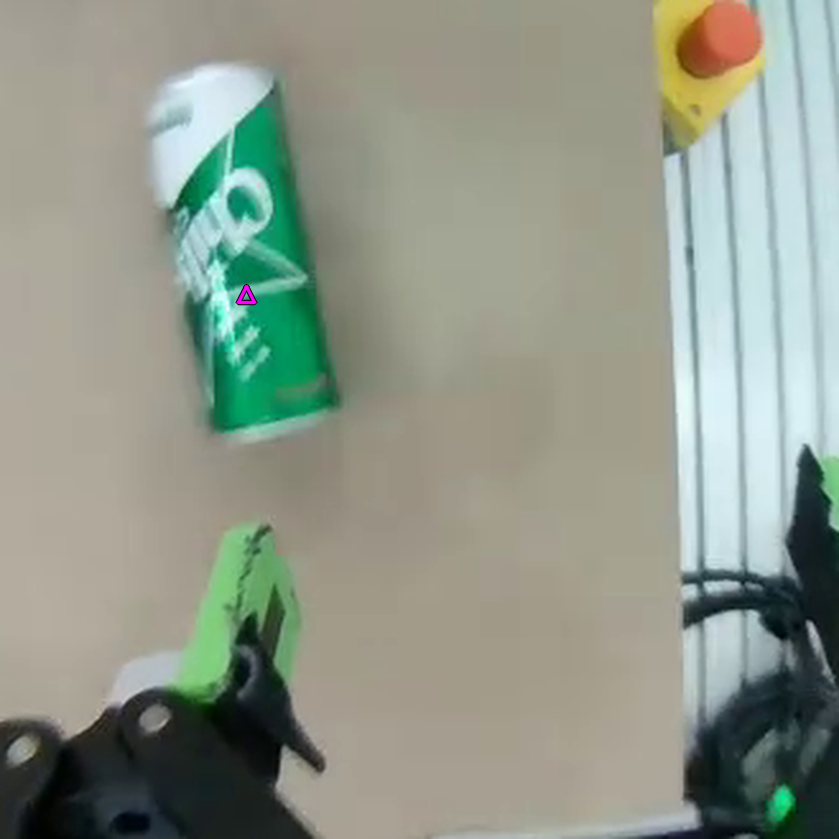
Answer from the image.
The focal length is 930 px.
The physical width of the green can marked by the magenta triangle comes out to 5.0 centimetres.
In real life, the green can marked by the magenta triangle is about 13.5 centimetres long.
